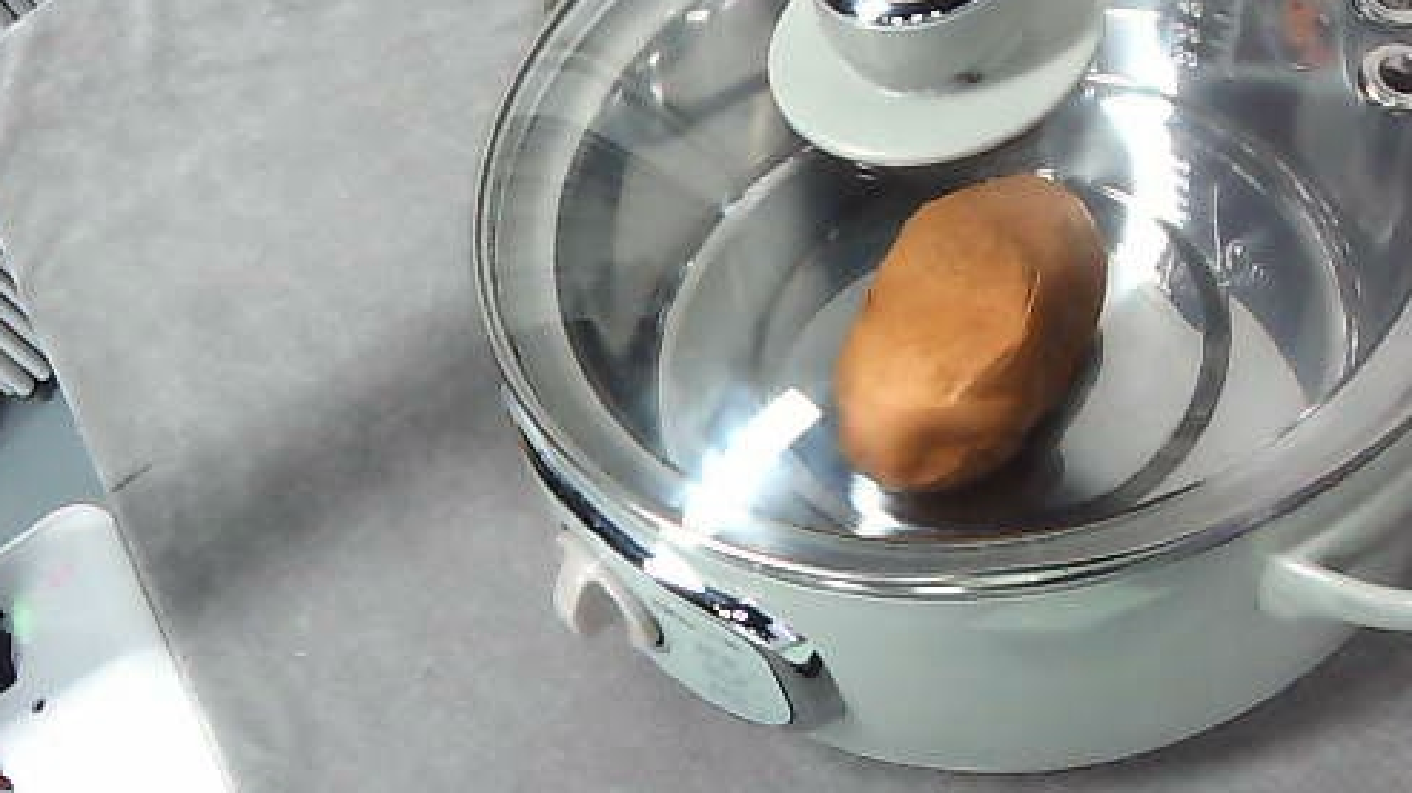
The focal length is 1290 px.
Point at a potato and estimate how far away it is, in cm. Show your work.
Pixel: (969, 342)
Edges: (895, 488), (1049, 180)
Apparent size = √((1049 − 895)² + (488 − 180)²) = 344 px
True size ≈ 8.9 cm
Distance from the camera = focal length × true size / apparent size = 1290 × 8.9 / 344 = 33.4 cm
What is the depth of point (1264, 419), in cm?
34.6
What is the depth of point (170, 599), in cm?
49.3
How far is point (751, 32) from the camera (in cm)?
38.9
